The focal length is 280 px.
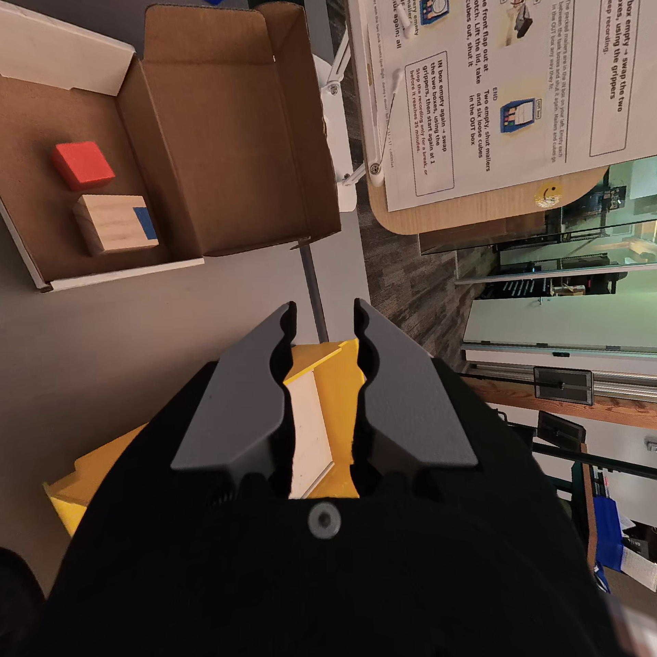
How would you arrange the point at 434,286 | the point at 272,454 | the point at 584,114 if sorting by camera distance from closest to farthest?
the point at 272,454
the point at 584,114
the point at 434,286

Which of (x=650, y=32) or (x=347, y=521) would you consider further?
(x=650, y=32)

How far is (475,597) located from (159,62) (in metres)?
0.330

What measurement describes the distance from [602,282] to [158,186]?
595.5cm

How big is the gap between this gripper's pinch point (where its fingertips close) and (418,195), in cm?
23.9

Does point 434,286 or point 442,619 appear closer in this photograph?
point 442,619

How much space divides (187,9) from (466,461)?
286 millimetres

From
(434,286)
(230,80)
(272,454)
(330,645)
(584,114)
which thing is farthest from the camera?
(434,286)

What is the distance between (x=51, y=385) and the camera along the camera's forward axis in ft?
0.695

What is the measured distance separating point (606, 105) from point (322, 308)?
0.378 meters

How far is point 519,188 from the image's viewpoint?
0.292 m

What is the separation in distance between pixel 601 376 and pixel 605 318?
29.45 inches

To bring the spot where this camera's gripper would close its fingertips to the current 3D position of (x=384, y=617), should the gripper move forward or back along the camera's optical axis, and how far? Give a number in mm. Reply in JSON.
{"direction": "back", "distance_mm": 113}

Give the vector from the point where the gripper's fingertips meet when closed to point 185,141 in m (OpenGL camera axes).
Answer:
(-0.116, 0.139, -0.072)

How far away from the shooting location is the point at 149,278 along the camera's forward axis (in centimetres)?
26.2

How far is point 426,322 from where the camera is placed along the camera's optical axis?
2877 millimetres

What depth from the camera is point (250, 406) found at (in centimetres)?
7.8

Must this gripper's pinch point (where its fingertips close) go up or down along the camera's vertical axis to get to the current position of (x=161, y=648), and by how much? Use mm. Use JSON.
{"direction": "down", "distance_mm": 57}

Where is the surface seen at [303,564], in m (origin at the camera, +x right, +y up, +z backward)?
(-0.004, -0.038, -0.045)

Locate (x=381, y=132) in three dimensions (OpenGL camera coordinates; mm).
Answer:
(58, 216, -305)

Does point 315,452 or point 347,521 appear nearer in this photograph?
point 347,521

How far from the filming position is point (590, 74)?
0.249m

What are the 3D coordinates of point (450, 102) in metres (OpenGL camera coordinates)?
(0.126, 0.233, -0.284)

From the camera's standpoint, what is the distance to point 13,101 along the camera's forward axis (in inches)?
7.56

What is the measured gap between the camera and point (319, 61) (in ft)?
1.414

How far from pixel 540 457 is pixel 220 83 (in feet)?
17.227

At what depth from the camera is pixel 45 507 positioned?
21.1 centimetres
